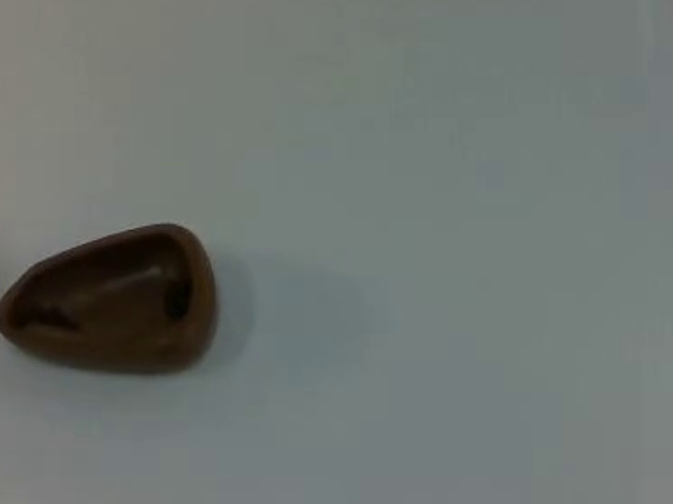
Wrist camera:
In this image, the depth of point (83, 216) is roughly 0.55 m.
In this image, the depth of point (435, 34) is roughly 0.64 m.
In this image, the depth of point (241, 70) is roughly 0.62 m.
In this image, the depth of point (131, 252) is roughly 0.50 m.
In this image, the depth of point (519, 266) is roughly 0.51 m.
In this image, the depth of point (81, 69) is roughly 0.63 m.
